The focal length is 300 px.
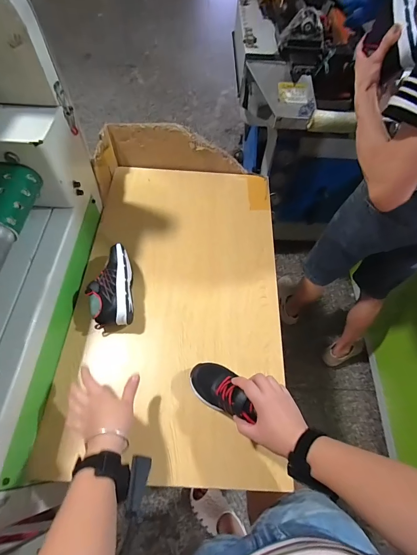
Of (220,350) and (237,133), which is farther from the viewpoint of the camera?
(237,133)

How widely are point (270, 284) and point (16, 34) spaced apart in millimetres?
668

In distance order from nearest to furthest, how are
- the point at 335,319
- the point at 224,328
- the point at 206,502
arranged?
the point at 224,328
the point at 206,502
the point at 335,319

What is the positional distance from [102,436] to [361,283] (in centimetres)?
105.6

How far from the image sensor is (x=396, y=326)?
121.1 centimetres

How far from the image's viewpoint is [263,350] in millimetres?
656

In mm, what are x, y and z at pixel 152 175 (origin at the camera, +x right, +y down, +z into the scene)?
(-171, -307, 902)

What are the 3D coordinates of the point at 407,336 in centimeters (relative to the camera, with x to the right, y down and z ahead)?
(76.4, 22.8, 114.9)

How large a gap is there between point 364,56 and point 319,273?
649 mm

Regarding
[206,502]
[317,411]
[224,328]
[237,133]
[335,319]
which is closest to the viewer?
[224,328]

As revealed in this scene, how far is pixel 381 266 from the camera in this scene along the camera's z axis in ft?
3.474

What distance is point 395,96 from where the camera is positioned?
0.499m

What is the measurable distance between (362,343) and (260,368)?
3.256ft

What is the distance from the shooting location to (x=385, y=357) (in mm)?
1248

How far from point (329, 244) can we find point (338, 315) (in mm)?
679

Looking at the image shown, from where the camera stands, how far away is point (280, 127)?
1.112m

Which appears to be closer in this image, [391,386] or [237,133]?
[391,386]

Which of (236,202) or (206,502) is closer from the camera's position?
(236,202)

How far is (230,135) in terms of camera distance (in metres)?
2.258

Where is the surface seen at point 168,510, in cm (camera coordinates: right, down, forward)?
(-14.8, 86.0, 110.2)

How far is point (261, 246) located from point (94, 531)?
65.5cm

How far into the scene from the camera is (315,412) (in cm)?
130.8

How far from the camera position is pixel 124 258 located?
670 millimetres
